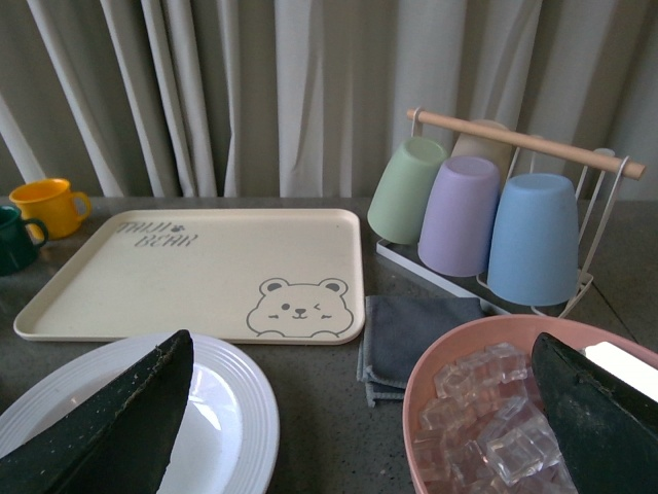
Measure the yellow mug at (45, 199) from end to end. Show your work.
Actual span ≈ 9.7 cm
Edge pixels: (25, 184), (79, 225)
Span in pixels = √((79 − 25)² + (225 − 184)²) = 68 px
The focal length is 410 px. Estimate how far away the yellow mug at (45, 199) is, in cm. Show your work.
Distance = focal length × actual span ÷ span in pixels = 410 × 9.7 ÷ 68 = 58.5 cm
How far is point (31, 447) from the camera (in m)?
0.063
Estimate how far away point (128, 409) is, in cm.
7.2
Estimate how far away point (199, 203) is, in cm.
68.2
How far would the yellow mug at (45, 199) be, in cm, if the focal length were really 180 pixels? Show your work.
Distance = focal length × actual span ÷ span in pixels = 180 × 9.7 ÷ 68 = 25.7 cm
